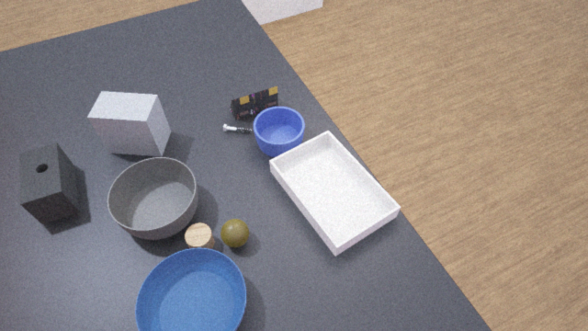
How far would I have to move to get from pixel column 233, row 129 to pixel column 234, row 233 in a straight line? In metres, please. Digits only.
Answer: 0.233
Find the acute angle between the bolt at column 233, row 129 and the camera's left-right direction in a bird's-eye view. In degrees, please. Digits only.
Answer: 10
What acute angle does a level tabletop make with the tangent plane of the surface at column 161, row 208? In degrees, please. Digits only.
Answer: 0
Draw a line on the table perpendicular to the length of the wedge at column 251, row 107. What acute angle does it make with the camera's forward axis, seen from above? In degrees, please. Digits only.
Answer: 25
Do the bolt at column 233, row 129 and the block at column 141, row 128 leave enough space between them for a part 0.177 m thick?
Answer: no
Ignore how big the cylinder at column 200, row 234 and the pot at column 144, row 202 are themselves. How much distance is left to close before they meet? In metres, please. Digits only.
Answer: 0.012
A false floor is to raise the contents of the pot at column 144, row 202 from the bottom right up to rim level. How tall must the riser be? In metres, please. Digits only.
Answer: 0.051
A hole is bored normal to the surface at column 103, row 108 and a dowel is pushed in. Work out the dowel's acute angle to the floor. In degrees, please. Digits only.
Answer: 90
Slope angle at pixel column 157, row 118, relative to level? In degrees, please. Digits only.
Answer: 90
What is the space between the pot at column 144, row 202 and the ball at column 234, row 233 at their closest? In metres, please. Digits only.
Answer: 0.052
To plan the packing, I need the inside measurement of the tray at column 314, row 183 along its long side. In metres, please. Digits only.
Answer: 0.181
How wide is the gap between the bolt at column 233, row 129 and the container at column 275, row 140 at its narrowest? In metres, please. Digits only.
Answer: 0.013
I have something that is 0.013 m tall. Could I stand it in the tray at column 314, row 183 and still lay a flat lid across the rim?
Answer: yes
